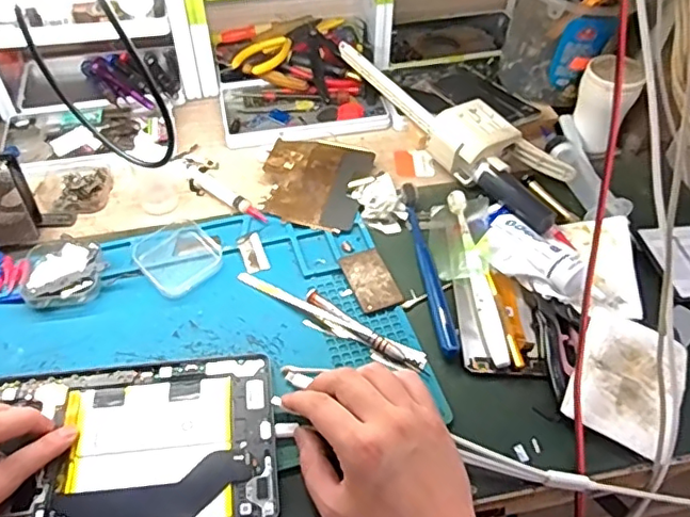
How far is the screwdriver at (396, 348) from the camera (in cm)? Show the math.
Edges: (305, 299), (424, 368)
Real span across the view ≈ 10.9 cm
Span in pixels = √((424 - 305)² + (368 - 299)²) = 138 px
Focal length ≈ 610 px
Depth = focal length · real span / span in pixels = 610 · 10.9 / 138 = 48.2 cm
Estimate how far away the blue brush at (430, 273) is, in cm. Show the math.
Edges: (404, 184), (454, 360)
Real span across the view ≈ 15.7 cm
Span in pixels = √((454 - 404)² + (360 - 184)²) = 183 px
Depth = focal length · real span / span in pixels = 610 · 15.7 / 183 = 52.3 cm
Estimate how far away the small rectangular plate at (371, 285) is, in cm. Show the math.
Edges: (355, 253), (386, 309)
Real span across the view ≈ 5.5 cm
Span in pixels = √((386 - 355)² + (309 - 253)²) = 64 px
Depth = focal length · real span / span in pixels = 610 · 5.5 / 64 = 52.4 cm
